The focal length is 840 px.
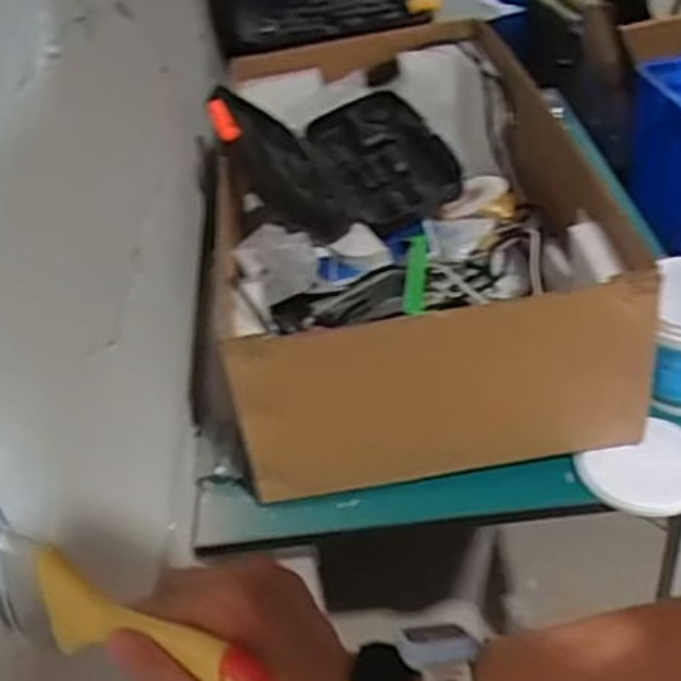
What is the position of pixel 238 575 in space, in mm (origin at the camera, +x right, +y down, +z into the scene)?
(-47, 108, 390)

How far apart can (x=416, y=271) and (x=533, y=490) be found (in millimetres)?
245

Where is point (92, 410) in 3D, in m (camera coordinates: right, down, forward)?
(-0.182, 0.052, 0.620)

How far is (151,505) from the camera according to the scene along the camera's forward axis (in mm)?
707

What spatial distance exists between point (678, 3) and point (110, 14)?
2.241 metres

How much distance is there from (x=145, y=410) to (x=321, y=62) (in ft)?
2.100

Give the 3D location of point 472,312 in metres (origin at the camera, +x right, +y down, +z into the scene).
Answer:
(0.108, -0.023, 0.688)

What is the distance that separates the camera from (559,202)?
3.494 ft

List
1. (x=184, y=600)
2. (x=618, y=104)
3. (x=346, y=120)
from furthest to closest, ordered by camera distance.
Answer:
(x=618, y=104), (x=346, y=120), (x=184, y=600)

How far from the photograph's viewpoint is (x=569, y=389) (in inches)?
29.63

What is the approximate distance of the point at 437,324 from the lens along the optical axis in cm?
69.5

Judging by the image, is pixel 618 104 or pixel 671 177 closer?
pixel 671 177

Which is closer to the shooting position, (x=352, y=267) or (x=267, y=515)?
(x=267, y=515)

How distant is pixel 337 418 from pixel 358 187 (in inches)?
14.84

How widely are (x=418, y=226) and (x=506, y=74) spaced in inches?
10.54

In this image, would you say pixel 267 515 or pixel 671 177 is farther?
pixel 671 177

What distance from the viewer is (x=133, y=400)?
69.1 centimetres

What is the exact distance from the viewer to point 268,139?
42.80 inches

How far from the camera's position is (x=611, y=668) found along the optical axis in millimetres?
385

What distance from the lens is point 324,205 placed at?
993 millimetres

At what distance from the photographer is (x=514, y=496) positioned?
81.9cm

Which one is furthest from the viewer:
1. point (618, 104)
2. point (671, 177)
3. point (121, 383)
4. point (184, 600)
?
point (618, 104)

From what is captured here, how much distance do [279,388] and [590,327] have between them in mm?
271
